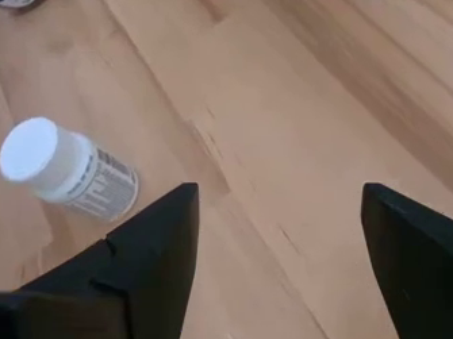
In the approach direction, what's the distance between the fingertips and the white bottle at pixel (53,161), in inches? The white bottle at pixel (53,161): 5.7 inches.
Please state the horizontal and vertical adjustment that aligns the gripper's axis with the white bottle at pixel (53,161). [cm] Shift 12.5 centimeters to the left and 5.9 centimeters down.
